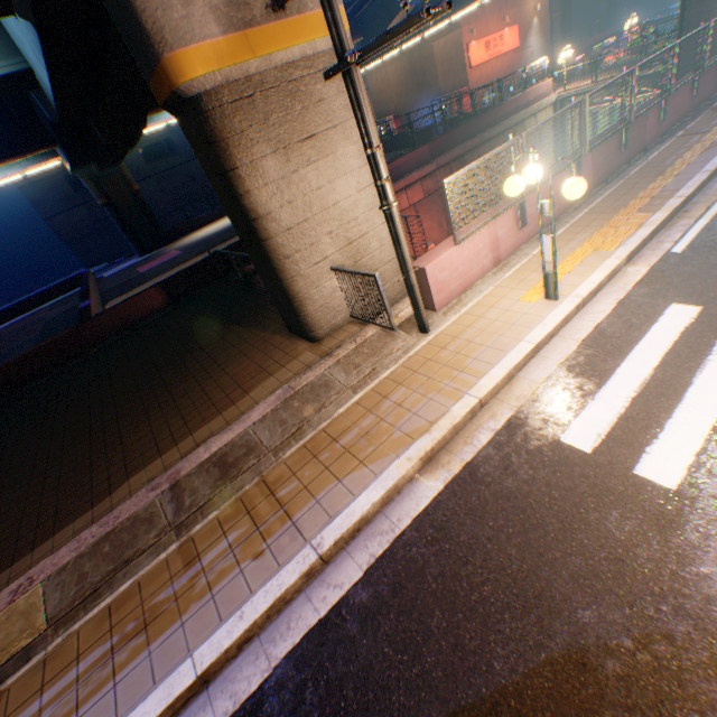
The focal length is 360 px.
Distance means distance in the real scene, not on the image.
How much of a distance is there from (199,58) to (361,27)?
29639 millimetres

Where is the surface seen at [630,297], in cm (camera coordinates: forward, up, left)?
(587, 100, -445)

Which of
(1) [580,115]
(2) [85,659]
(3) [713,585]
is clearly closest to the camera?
(3) [713,585]

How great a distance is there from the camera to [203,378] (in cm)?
804

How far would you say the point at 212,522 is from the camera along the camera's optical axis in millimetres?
4836

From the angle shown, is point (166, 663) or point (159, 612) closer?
point (166, 663)

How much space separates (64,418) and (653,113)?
700 inches

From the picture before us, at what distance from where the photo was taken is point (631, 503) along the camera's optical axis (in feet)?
11.4

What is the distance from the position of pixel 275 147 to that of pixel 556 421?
5935 millimetres

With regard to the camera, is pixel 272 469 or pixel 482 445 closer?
pixel 482 445

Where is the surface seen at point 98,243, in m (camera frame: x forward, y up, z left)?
(41.22, 13.20, 29.95)

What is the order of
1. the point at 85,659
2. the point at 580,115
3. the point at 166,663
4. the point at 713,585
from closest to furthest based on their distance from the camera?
the point at 713,585 → the point at 166,663 → the point at 85,659 → the point at 580,115

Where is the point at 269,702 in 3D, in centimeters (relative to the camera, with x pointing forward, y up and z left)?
(321, -309, 80)

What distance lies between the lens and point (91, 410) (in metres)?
8.75

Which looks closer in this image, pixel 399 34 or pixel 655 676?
pixel 655 676

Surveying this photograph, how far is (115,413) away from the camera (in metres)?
8.12

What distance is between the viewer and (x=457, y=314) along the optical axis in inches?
270

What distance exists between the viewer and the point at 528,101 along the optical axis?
74.2 ft

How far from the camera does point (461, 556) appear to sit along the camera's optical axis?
11.9 feet

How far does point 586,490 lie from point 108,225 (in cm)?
5163

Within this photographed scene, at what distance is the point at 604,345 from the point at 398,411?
3.15 m

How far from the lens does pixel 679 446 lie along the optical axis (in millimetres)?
3754

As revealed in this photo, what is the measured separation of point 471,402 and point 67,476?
7370 millimetres
